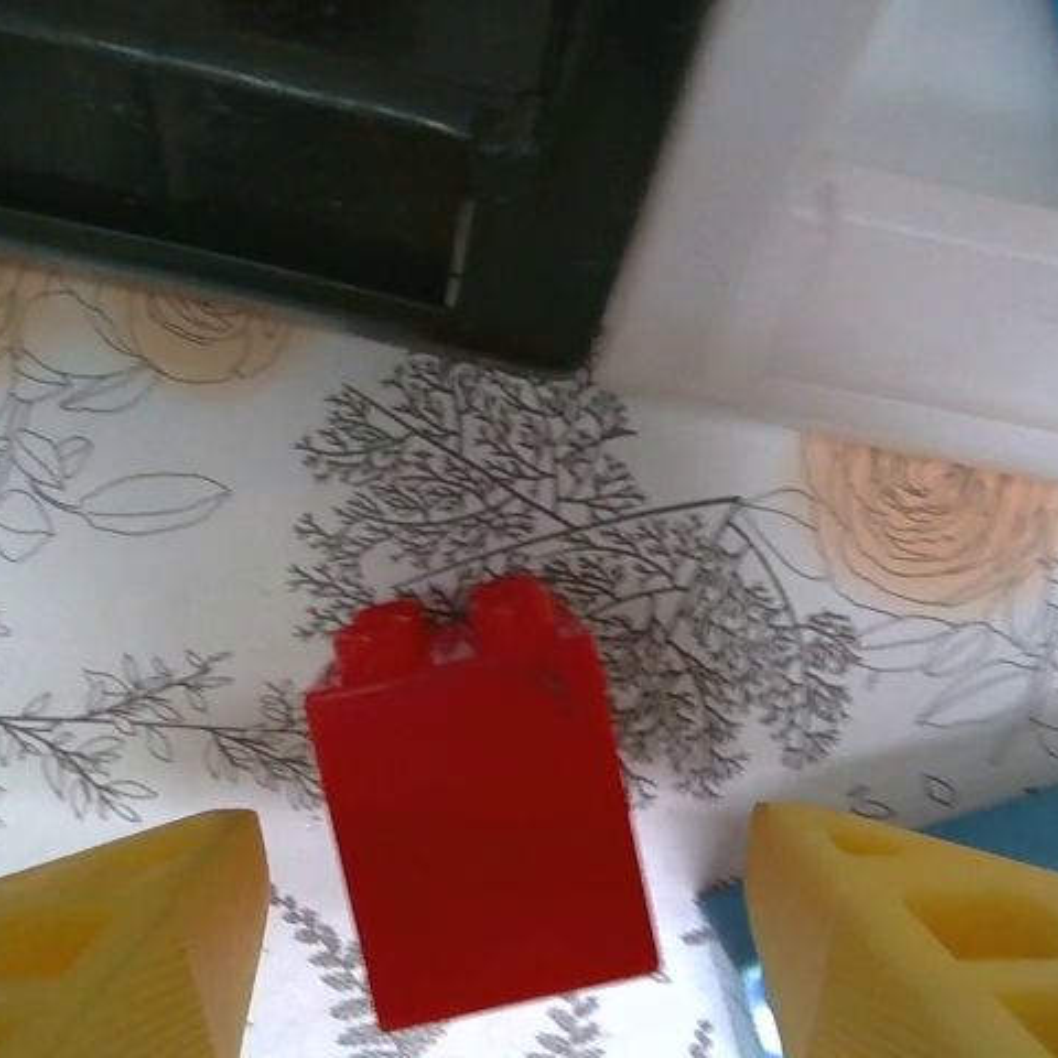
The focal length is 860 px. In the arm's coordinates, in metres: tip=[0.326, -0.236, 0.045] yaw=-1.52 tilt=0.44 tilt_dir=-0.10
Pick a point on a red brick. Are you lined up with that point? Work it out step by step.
Red brick: pixel (483, 827)
Where the gripper would land: (506, 844)
Gap right in the image: about -0.003 m
Gap up in the image: about 0.002 m
Image right, in the arm's axes = (cos(yaw), sin(yaw)) = (cos(-1.52), sin(-1.52)) = (0.051, -0.999)
Image up, in the arm's axes = (-sin(yaw), cos(yaw)) = (0.999, 0.051)
Move = gap right * image right + gap up * image up = -0.003 * (0.051, -0.999) + 0.002 * (0.999, 0.051) = (0.002, 0.003) m
Goal = tip + move = (0.326, -0.236) + (0.002, 0.003) = (0.328, -0.233) m
Length of the move = sqrt(0.002^2 + 0.003^2) = 0.004 m
Lined up (within 0.02 m)? 0.004 < 0.02, so yes
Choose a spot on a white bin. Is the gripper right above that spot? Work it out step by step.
White bin: pixel (924, 265)
Where the gripper would land: (506, 844)
Gap right in the image: about 0.038 m
Gap up in the image: about 0.058 m
Image right, in the arm's axes = (cos(yaw), sin(yaw)) = (cos(-1.52), sin(-1.52)) = (0.051, -0.999)
Image up, in the arm's axes = (-sin(yaw), cos(yaw)) = (0.999, 0.051)
Move = gap right * image right + gap up * image up = 0.038 * (0.051, -0.999) + 0.058 * (0.999, 0.051) = (0.060, -0.035) m
Goal = tip + move = (0.326, -0.236) + (0.060, -0.035) = (0.386, -0.271) m
Length of the move = sqrt(0.060^2 + (-0.035)^2) = 0.069 m
Lined up (within 0.02 m)? 0.069 >= 0.02, so no
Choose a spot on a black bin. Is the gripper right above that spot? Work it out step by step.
Black bin: pixel (221, 133)
Where the gripper would land: (506, 844)
Gap right in the image: about -0.026 m
Gap up in the image: about 0.071 m
Image right, in the arm's axes = (cos(yaw), sin(yaw)) = (cos(-1.52), sin(-1.52)) = (0.051, -0.999)
Image up, in the arm's axes = (-sin(yaw), cos(yaw)) = (0.999, 0.051)
Move = gap right * image right + gap up * image up = -0.026 * (0.051, -0.999) + 0.071 * (0.999, 0.051) = (0.070, 0.030) m
Goal = tip + move = (0.326, -0.236) + (0.070, 0.030) = (0.396, -0.206) m
Length of the move = sqrt(0.070^2 + 0.030^2) = 0.076 m
Lined up (within 0.02 m)? 0.076 >= 0.02, so no
